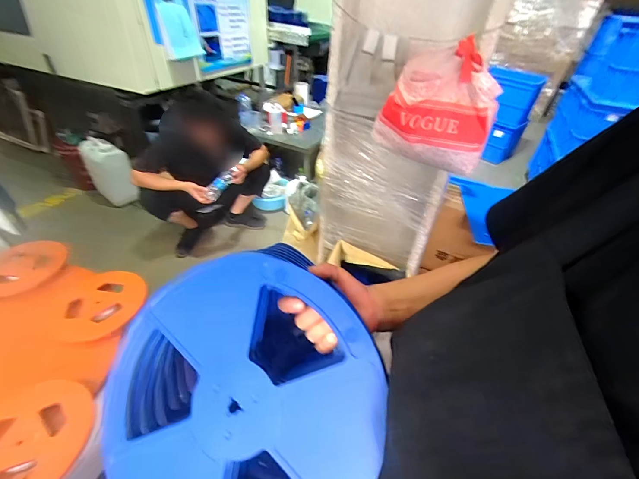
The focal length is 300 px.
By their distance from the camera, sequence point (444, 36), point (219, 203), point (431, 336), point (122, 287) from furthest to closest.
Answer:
point (219, 203)
point (122, 287)
point (444, 36)
point (431, 336)

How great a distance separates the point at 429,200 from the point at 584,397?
95.4cm

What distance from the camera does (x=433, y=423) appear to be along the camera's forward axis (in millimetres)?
210

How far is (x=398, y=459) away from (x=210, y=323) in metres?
0.234

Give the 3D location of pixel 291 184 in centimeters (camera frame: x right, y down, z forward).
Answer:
(-20.9, -40.9, 223.5)

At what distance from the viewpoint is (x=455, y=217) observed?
1347mm

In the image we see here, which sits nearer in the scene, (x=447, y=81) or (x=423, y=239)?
(x=447, y=81)

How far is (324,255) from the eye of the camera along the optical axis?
4.630 ft

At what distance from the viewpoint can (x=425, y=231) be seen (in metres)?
1.116

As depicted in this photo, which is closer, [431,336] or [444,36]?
[431,336]

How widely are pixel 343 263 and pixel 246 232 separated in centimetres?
102.8

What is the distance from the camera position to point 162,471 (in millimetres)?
324

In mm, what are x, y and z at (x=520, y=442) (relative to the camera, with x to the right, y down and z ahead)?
(106, 107, 157)

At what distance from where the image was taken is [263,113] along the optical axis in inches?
95.95

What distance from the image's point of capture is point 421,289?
1.288 feet

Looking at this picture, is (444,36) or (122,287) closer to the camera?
(444,36)

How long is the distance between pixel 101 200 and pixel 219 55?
4.804 feet

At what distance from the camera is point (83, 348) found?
0.840 meters

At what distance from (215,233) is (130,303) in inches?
45.72

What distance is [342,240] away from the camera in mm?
1291

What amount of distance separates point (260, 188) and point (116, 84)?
1.061m

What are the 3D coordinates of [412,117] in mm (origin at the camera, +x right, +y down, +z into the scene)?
(239, -316, 770)

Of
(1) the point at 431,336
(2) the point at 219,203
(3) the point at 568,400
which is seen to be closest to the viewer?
(3) the point at 568,400
